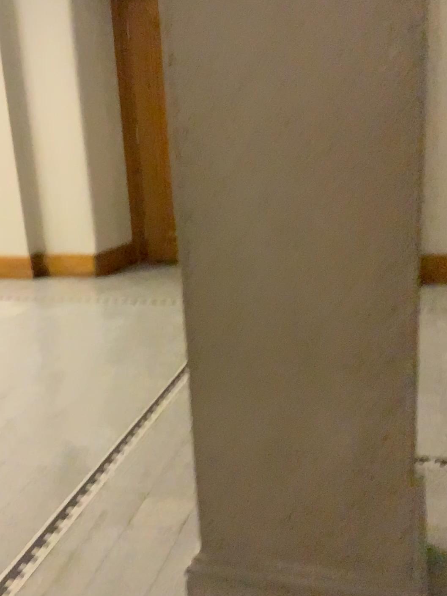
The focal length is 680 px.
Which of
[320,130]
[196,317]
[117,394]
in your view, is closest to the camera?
[320,130]

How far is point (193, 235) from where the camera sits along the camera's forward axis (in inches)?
61.6

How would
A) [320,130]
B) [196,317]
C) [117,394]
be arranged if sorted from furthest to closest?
[117,394]
[196,317]
[320,130]

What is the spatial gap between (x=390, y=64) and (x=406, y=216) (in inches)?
12.1

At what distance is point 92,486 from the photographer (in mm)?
2706

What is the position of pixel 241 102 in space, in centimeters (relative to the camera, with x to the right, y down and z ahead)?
(4, -42, 145)

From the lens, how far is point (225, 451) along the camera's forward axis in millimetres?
1684

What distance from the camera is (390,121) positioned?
4.55ft

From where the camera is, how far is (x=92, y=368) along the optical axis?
4.02 metres

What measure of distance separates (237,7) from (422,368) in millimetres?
2758

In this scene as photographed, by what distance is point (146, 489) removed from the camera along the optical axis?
2674 mm

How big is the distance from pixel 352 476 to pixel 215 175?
2.53ft

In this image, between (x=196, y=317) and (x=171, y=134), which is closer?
(x=171, y=134)

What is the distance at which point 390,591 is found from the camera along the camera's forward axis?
1651 millimetres

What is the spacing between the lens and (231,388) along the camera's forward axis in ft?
5.35

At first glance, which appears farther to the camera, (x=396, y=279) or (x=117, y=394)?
(x=117, y=394)

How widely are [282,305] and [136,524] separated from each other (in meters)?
1.29

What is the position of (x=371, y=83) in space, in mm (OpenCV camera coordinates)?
(299, -434, 1370)

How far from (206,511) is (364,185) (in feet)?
3.00

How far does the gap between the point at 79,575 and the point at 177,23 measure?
1.71 metres

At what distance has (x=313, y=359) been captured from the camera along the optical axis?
61.4 inches

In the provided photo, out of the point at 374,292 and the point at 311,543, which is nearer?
the point at 374,292

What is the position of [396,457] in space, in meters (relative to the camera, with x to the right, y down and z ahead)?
(0.40, 0.37, 1.57)
